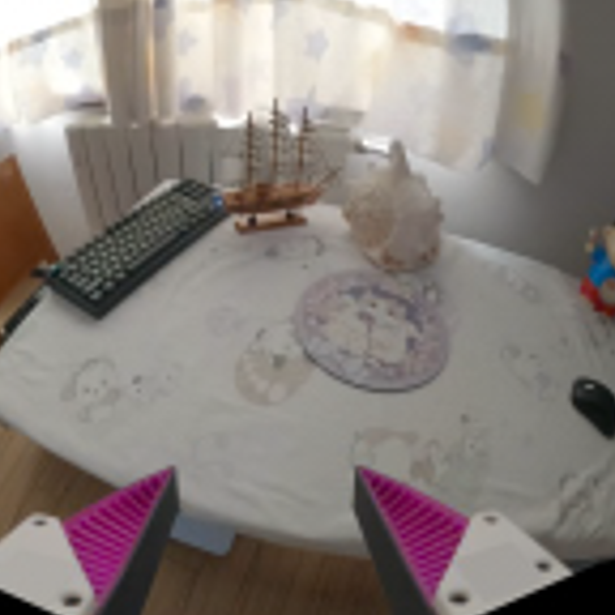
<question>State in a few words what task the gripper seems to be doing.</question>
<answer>Approaching items on a table</answer>
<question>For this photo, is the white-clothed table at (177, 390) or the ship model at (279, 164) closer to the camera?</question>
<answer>The white-clothed table is nearer the lens.</answer>
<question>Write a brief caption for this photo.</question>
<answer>Gripper facing a table with a model ship and shell</answer>
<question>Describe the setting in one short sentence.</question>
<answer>The objects sit on a table with a white patterned cloth, near a radiator and a curtained window.</answer>
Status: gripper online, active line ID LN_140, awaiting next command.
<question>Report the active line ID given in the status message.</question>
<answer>The active line ID is LN_140.</answer>
